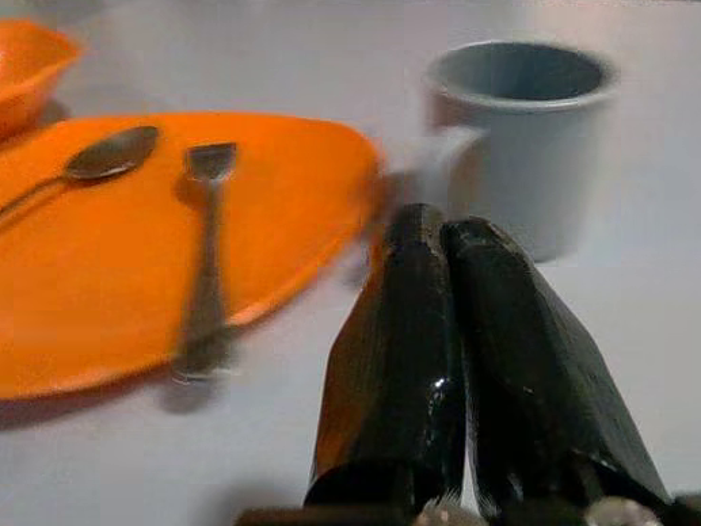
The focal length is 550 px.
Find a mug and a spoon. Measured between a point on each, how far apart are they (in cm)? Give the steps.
Mug: at (507, 160), depth: about 21.9 cm
Spoon: at (122, 151), depth: about 32.2 cm
Difference across the image: about 20.8 cm
Depth difference = 32.2 - 21.9 = 10.3 cm
Straight-line distance = sqrt(difference across the image^2 + depth difference^2) = sqrt(20.8^2 + 10.3^2) = 23.2 cm
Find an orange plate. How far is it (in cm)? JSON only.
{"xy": [80, 279], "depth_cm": 23.8}
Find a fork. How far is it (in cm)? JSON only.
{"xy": [204, 351], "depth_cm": 19.0}
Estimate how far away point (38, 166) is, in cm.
31.0
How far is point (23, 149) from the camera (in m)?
0.321
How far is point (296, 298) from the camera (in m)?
0.224
